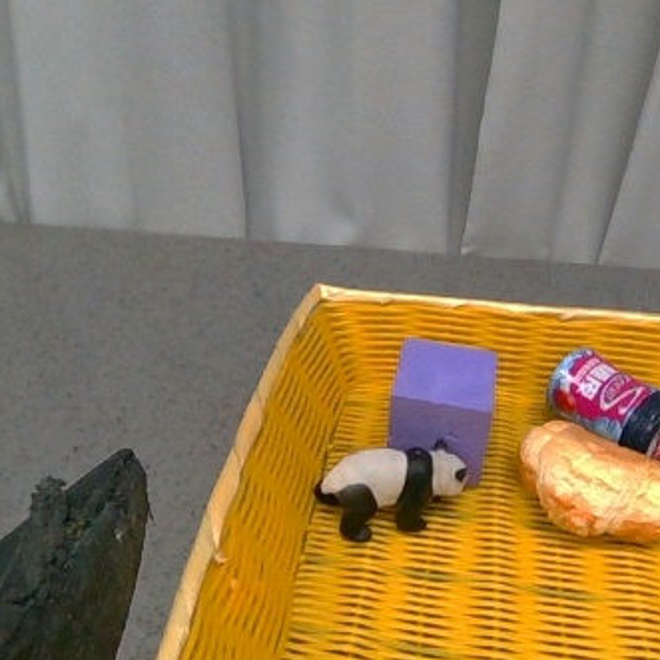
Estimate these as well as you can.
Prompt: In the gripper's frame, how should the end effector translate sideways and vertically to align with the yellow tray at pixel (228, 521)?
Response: 0.088 m to the left, 0.196 m down

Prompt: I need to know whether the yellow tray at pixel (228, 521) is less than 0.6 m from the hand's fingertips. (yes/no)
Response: yes

